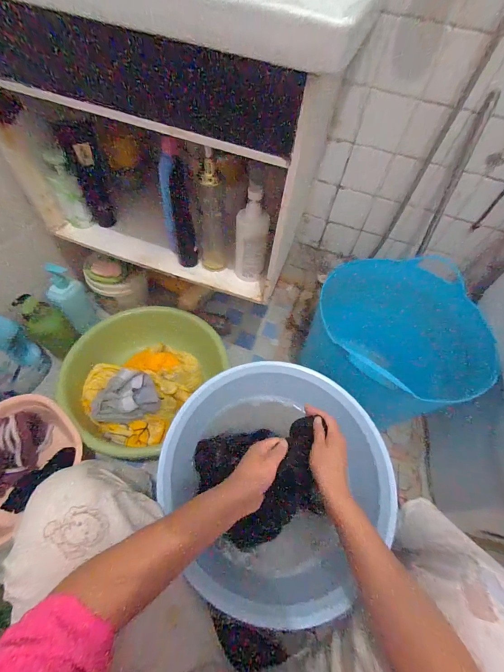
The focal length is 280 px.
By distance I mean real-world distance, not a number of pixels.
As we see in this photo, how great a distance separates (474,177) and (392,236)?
211mm

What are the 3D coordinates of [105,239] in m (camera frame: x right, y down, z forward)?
(-0.382, -0.251, 0.724)

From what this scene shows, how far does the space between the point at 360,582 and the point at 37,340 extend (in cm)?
86.5

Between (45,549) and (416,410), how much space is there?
2.805ft

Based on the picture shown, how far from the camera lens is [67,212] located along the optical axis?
2.166 feet

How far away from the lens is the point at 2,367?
2.168 feet

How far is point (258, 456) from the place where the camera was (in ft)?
1.256

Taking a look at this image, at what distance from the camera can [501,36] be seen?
49.1cm

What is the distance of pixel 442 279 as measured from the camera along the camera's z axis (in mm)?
761

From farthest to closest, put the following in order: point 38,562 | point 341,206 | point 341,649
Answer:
1. point 341,206
2. point 341,649
3. point 38,562

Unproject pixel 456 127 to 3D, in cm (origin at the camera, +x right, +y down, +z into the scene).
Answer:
(44.2, -45.2, 60.3)

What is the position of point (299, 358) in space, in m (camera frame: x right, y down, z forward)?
(0.168, 0.079, 0.979)

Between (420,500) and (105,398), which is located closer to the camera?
(420,500)

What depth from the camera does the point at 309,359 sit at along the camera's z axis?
978 mm

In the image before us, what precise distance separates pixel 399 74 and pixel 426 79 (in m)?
0.057

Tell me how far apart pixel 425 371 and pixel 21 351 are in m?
1.076

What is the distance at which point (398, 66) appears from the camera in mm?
588

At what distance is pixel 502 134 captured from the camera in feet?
2.016

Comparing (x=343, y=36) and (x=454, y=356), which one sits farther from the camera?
(x=454, y=356)

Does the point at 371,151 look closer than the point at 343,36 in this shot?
No

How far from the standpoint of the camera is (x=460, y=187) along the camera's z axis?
69.9 centimetres

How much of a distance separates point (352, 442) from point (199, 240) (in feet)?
1.724

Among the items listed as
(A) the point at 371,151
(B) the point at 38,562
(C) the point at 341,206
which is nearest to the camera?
(B) the point at 38,562
